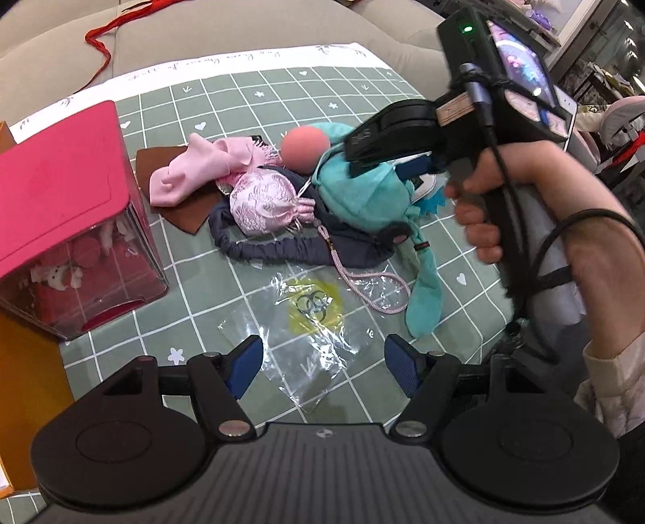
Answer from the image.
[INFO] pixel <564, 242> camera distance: 5 inches.
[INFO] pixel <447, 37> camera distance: 5 inches.
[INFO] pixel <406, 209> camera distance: 11 inches.
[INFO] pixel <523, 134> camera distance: 5 inches.
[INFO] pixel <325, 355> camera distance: 9 inches.
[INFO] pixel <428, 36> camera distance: 26 inches.
